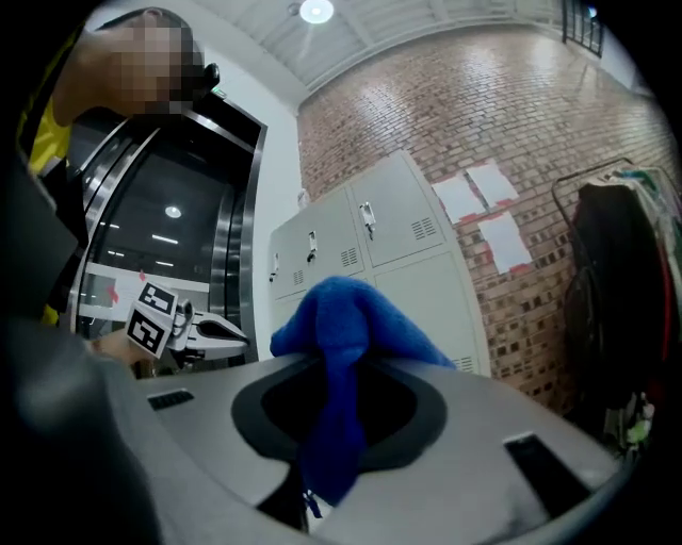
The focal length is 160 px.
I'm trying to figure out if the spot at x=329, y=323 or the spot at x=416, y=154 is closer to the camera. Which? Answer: The spot at x=329, y=323
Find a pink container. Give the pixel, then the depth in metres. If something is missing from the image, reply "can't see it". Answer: can't see it
